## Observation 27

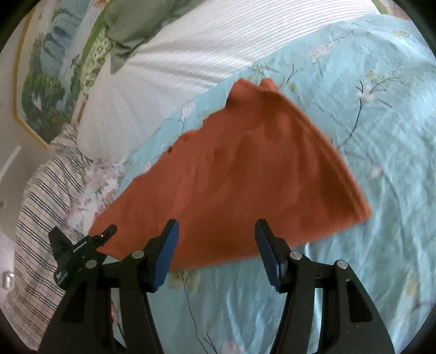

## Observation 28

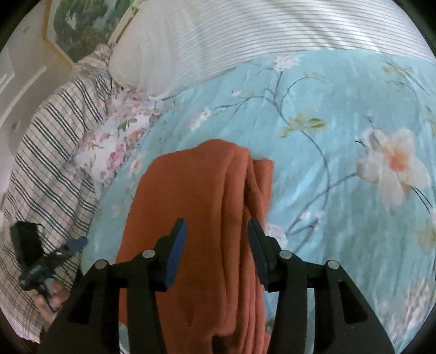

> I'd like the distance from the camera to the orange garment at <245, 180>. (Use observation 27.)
19.6 cm.
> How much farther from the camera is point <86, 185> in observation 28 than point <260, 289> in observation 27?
40.1 cm.
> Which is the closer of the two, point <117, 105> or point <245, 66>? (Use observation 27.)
Point <245, 66>.
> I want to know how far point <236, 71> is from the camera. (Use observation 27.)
40.4 cm.
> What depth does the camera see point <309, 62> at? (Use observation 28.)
23.1 cm.
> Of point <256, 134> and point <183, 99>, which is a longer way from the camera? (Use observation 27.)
Point <183, 99>.
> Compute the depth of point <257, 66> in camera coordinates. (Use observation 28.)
31.0 cm.
